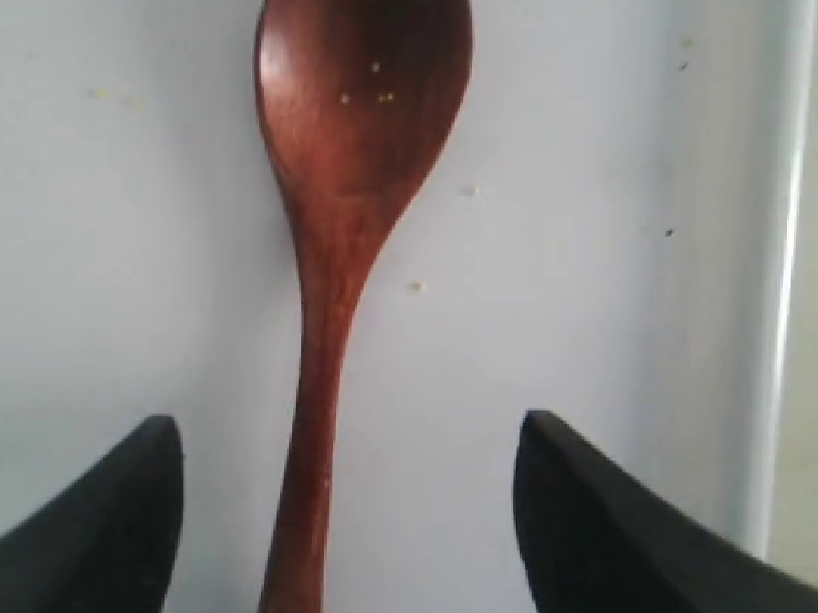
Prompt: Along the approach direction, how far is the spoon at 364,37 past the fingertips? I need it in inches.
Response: 2.0

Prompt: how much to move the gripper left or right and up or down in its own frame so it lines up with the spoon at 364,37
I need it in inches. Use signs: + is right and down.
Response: (0.1, -2.6)

